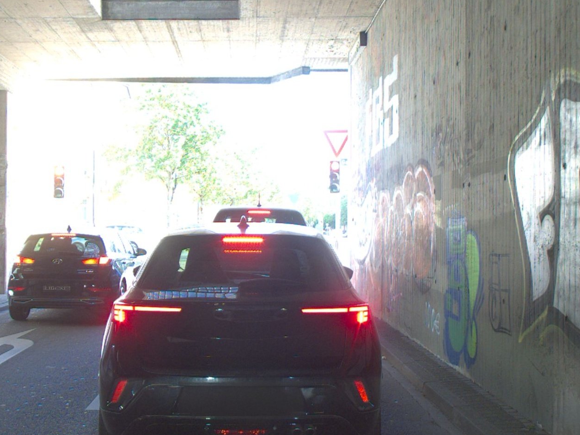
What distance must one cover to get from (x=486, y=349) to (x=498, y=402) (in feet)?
2.42

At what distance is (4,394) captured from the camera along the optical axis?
6.71 m

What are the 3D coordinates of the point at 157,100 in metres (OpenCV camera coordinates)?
(-9.62, -8.09, 53.99)

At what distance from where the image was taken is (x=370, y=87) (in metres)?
13.5

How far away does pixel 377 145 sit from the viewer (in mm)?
12778

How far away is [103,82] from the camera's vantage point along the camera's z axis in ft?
57.2

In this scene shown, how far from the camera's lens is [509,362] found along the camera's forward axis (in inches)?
250

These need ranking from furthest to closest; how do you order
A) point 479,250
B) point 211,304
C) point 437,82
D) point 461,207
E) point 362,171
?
point 362,171 → point 437,82 → point 461,207 → point 479,250 → point 211,304

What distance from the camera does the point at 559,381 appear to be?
5.34m

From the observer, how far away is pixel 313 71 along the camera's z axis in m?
16.9

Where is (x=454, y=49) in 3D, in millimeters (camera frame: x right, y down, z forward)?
(1762, -1707, 8017)

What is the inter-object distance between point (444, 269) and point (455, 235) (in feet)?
1.91

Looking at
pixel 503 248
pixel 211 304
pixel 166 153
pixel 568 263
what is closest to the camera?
pixel 211 304

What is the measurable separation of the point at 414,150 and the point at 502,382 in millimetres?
4104

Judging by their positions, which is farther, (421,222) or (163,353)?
(421,222)

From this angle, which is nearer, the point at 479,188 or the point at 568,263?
the point at 568,263

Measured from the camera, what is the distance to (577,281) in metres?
5.04

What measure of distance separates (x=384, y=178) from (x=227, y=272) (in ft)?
22.1

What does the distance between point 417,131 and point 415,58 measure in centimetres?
95

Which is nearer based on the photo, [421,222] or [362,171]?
[421,222]

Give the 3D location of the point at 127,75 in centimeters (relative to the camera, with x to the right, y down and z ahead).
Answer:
(-368, -307, 1694)

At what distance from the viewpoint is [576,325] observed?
509 cm

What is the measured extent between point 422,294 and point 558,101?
4.39 metres
